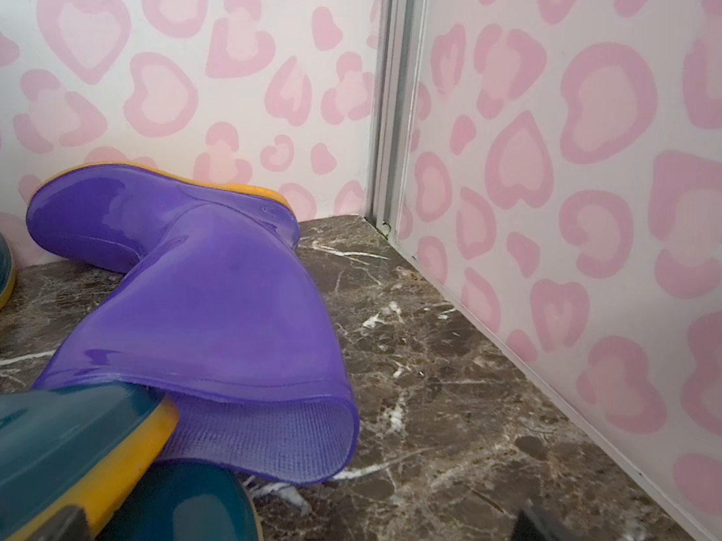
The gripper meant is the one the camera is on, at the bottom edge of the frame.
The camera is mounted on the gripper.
The purple rain boot — left of the gripper or not? Yes or no?
Yes.
Would the purple rain boot remain out ahead of the end effector after it moves 280 millimeters forward? Yes or no?
No.
